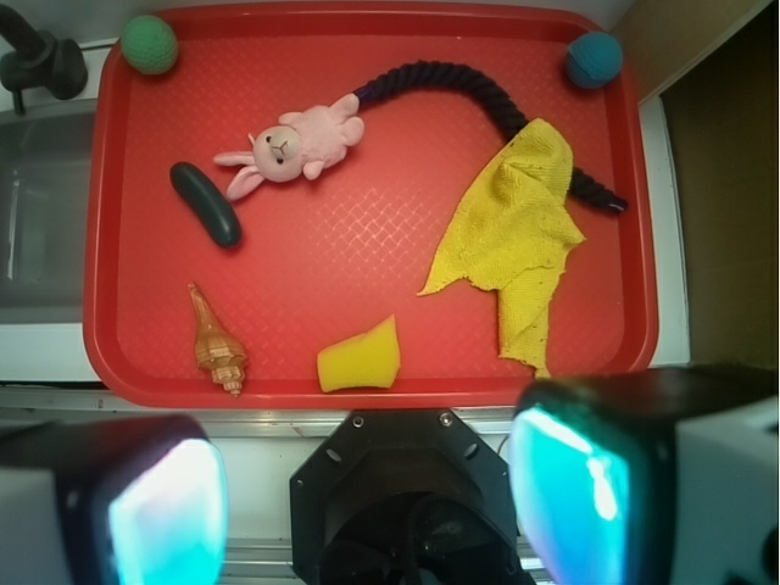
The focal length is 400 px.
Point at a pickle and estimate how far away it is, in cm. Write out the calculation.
Pixel: (204, 205)
Edges: (177, 164), (238, 244)
Size in the image = √((238 - 177)² + (244 - 164)²) = 101 px
Actual size ≈ 7.0 cm
Depth = focal length × actual size / size in the image = 400 × 7.0 / 101 = 27.7 cm
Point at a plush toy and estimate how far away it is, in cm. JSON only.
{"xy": [291, 146], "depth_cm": 25.3}
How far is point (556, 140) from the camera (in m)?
0.26
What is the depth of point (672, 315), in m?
0.29
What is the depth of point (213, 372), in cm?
26.5
